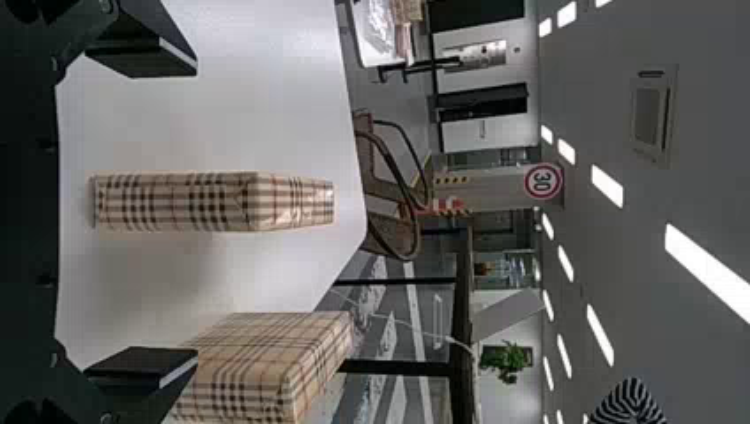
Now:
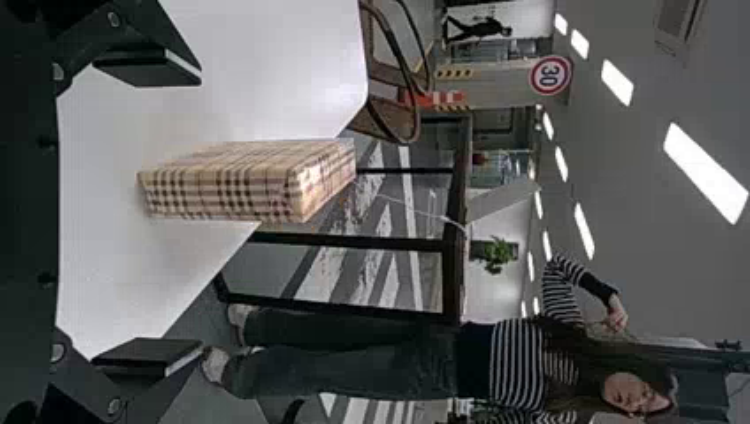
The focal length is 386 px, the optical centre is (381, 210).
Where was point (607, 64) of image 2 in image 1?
[595, 169]
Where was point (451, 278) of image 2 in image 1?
[461, 406]
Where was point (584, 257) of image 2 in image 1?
[604, 363]
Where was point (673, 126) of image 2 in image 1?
[669, 227]
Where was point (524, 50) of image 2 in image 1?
[516, 157]
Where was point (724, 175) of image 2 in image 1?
[732, 276]
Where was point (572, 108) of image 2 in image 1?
[568, 211]
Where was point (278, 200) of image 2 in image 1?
[271, 407]
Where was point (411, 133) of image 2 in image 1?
[411, 248]
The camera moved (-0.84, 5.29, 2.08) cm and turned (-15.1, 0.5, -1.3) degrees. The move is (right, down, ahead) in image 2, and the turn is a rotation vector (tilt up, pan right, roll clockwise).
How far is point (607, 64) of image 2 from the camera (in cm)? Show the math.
Match in image 1: (595, 169)
Lens distortion: small
Corrected for the turn = (595, 169) rotated by (15.1, -0.5, 1.3) degrees = (606, 66)
Disparity in y = 66 − 64 = 2 px, too small to triangulate
Depth ≈ 520.8 cm
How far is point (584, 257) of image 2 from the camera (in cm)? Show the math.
Match in image 1: (604, 363)
Lens distortion: small
Corrected for the turn = (604, 363) rotated by (15.1, -0.5, 1.3) degrees = (583, 258)
Disparity in x = 583 − 584 = -1 px, too small to triangulate
Depth ≈ 622.7 cm
